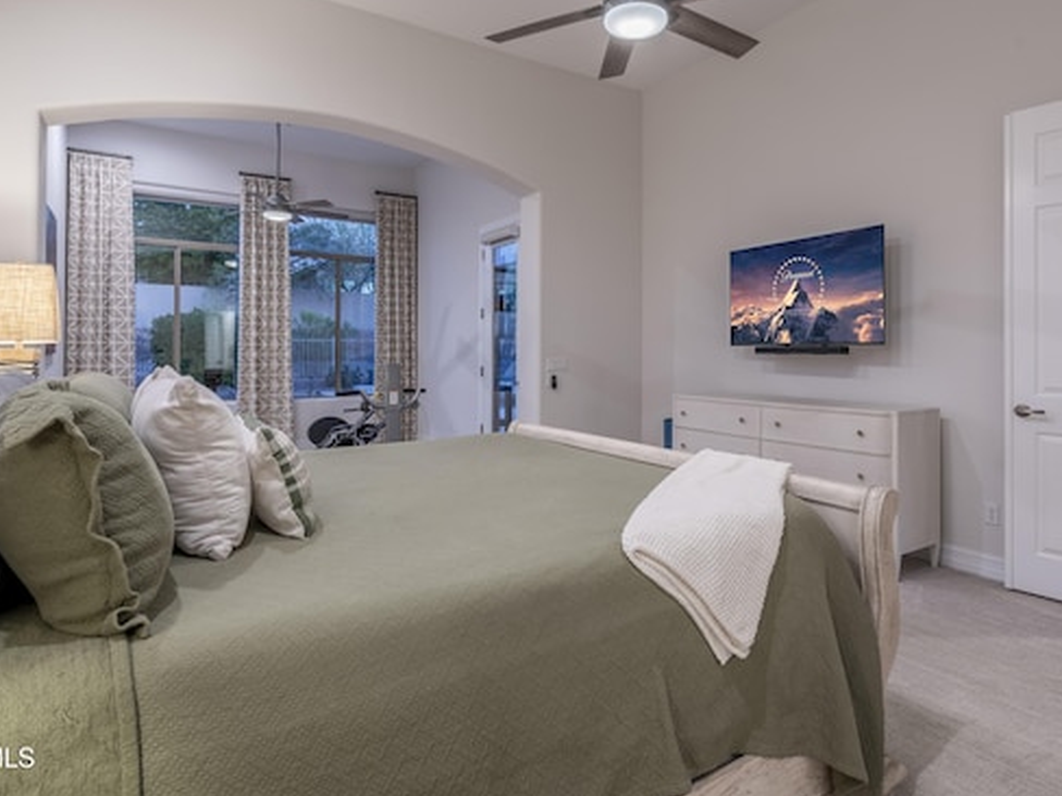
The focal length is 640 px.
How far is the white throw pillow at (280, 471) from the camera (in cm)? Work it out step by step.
Endpoints: (268, 424), (287, 538)
True span ≈ 28.0 cm
Span in pixels = √((287 − 268)² + (538 − 424)²) = 116 px
Distance = focal length × true span / span in pixels = 640 × 28.0 / 116 = 154.5 cm
